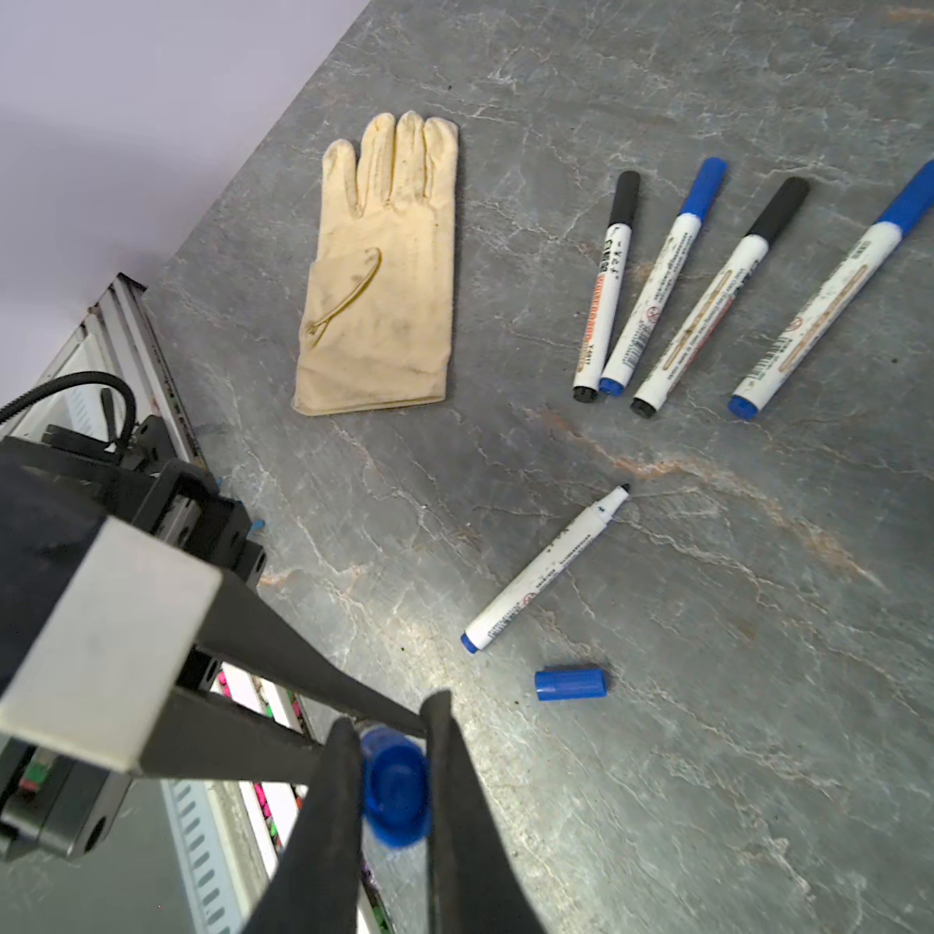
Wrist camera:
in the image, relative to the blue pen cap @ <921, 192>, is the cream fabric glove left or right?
left
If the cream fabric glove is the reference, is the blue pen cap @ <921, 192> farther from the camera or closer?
closer
